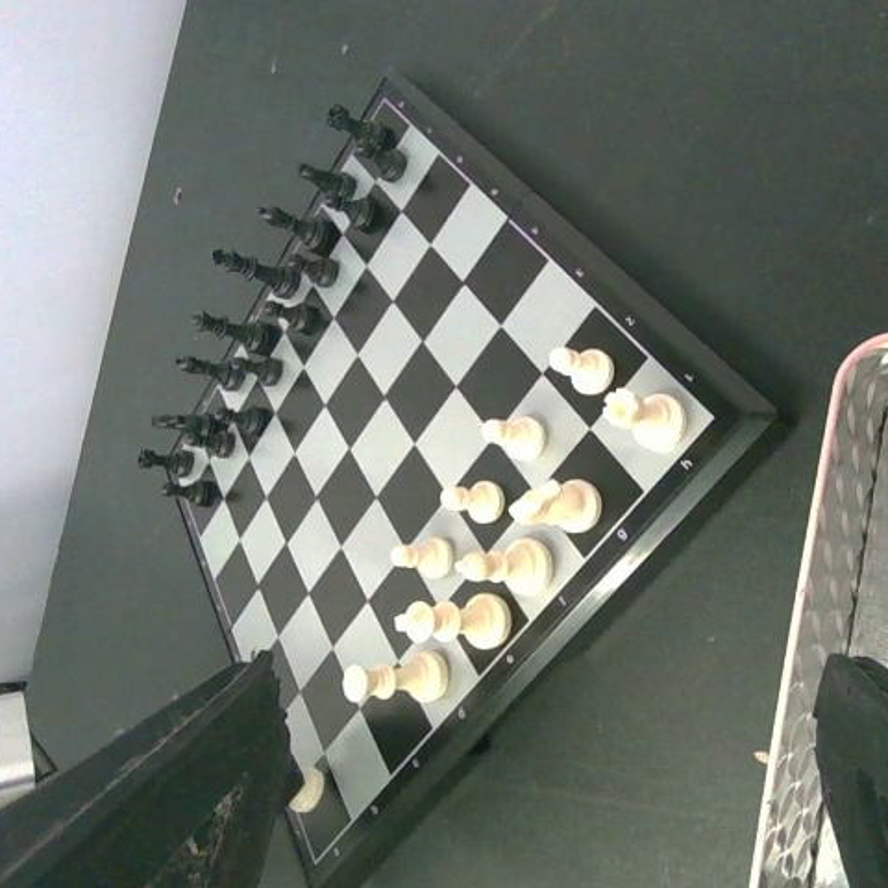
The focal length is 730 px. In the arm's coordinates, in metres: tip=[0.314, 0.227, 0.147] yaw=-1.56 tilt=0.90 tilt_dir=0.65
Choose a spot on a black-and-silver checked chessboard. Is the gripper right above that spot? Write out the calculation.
Black-and-silver checked chessboard: at (452, 304)
Where the gripper would land: (792, 661)
Error right in the picture ≈ -0.142 m
Error up in the picture ≈ 0.140 m
Picture right, in the arm's axes = (cos(yaw), sin(yaw)) = (cos(-1.56), sin(-1.56)) = (0.011, -1.000)
Picture up, in the arm's axes = (-sin(yaw), cos(yaw)) = (1.000, 0.011)
Move = error right * picture right + error up * picture up = -0.142 * (0.011, -1.000) + 0.140 * (1.000, 0.011) = (0.138, 0.144) m
Target = tip + move = (0.314, 0.227) + (0.138, 0.144) = (0.452, 0.371) m
Length of the move = sqrt(0.138^2 + 0.144^2) = 0.199 m
Lined up (within 0.02 m)? 0.199 >= 0.02, so no
